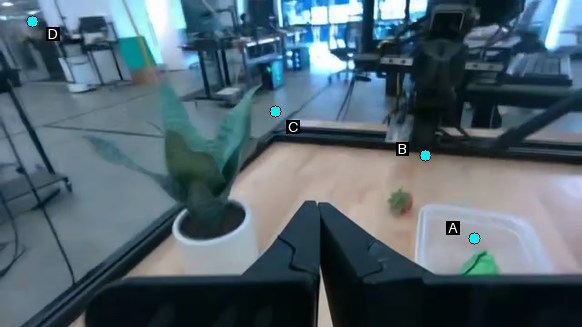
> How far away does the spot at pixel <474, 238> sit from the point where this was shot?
0.38 meters.
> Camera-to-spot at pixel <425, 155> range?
0.65 meters.
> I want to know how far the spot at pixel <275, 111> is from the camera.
3.97 meters.
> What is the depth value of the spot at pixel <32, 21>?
5.04 meters.
